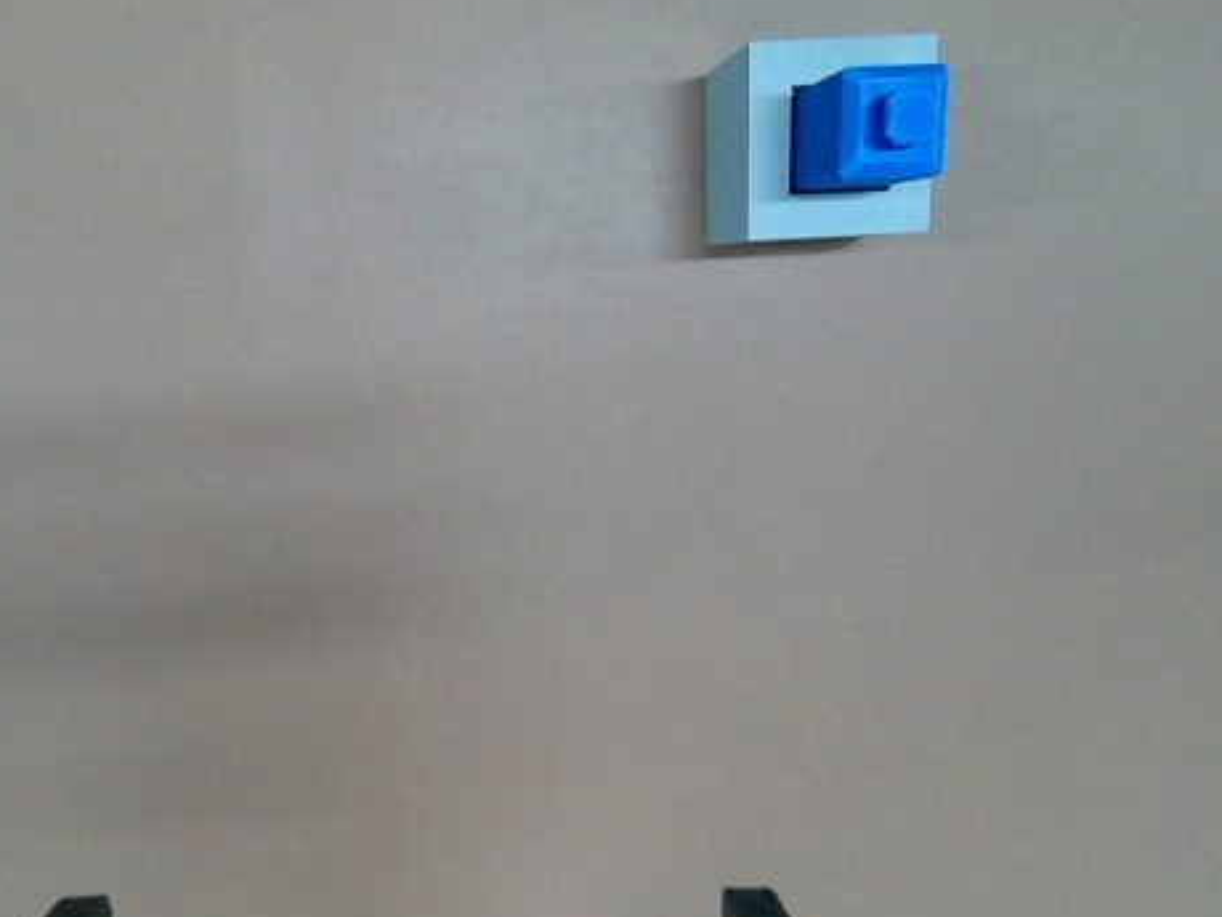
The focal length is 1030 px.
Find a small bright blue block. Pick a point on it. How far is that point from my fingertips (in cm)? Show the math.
Where the fingertips would meet: pixel (428, 885), depth ≈ 15.5 cm
Small bright blue block: pixel (872, 120), depth ≈ 43.8 cm
Forward = object depth − fingertip depth = 43.8 − 15.5 = 28.3 cm
Right of the fingertips ≈ 17.3 cm
Down from the fingertips ≈ -23.1 cm
Total distance = √(forward² + right² + down²) = √(28.3² + 17.3² + (-23.1)²) = 40.4 cm
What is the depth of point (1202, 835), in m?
0.665
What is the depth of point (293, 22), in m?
0.533
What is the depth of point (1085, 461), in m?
0.605
